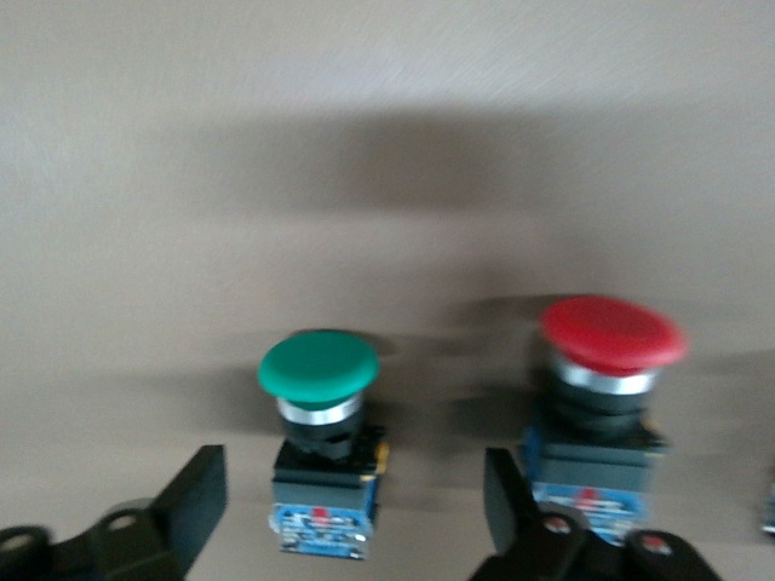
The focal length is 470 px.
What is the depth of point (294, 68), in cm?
14.7
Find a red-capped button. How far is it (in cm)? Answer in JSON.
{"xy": [614, 338], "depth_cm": 13.2}
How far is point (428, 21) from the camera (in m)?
0.138
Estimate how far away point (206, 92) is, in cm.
15.2
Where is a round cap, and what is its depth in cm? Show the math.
Pixel: (319, 366)
Edge pixels: (259, 367), (378, 367)
Span in the image = 378 - 259 = 119 px
Real span ~ 3.9 cm
Depth = focal length * real span / span in the image = 470 * 3.9 / 119 = 15.4 cm
